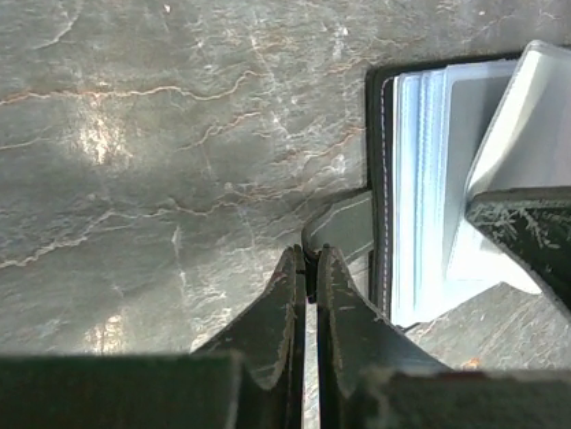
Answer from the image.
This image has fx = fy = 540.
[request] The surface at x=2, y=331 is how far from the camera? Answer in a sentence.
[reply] In this image, the depth of the surface at x=2, y=331 is roughly 0.130 m.
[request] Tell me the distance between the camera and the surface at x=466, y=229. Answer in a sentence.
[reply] The z-distance from the camera to the surface at x=466, y=229 is 0.203 m.
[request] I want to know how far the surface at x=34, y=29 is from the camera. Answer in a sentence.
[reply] The camera sees the surface at x=34, y=29 at a depth of 0.118 m.
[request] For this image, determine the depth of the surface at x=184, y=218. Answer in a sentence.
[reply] From the viewpoint of this photo, the surface at x=184, y=218 is 0.149 m away.
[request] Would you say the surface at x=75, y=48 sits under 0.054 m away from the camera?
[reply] no
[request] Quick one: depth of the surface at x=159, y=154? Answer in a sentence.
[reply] Looking through the camera, the surface at x=159, y=154 is about 0.140 m away.
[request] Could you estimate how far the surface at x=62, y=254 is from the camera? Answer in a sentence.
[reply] The surface at x=62, y=254 is at a depth of 0.133 m.
